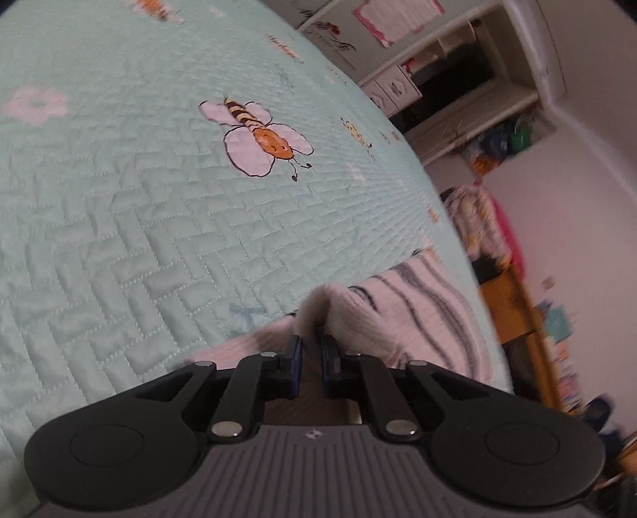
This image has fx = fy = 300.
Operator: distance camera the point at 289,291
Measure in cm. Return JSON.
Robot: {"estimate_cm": 23.2}
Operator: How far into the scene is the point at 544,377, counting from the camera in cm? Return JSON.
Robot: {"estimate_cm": 119.2}
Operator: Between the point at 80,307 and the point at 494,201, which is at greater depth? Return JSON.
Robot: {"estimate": "point at 494,201"}
